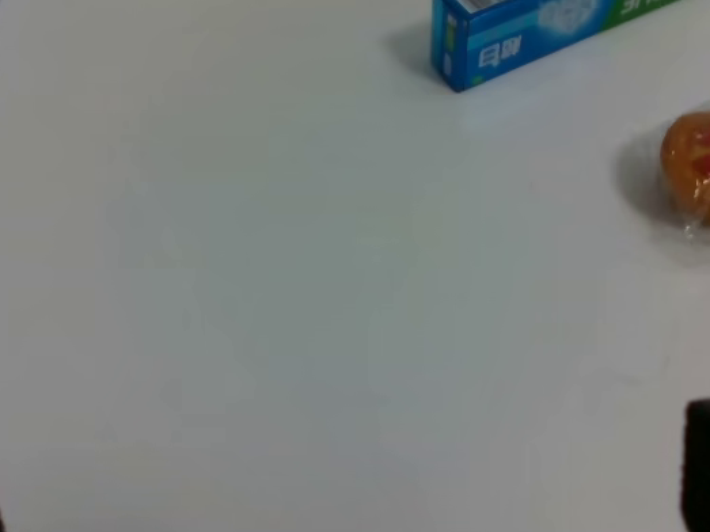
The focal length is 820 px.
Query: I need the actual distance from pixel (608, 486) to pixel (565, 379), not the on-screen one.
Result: 2.3 inches
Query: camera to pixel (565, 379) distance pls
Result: 16.7 inches
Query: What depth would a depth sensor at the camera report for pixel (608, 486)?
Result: 15.2 inches
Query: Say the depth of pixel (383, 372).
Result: 16.9 inches
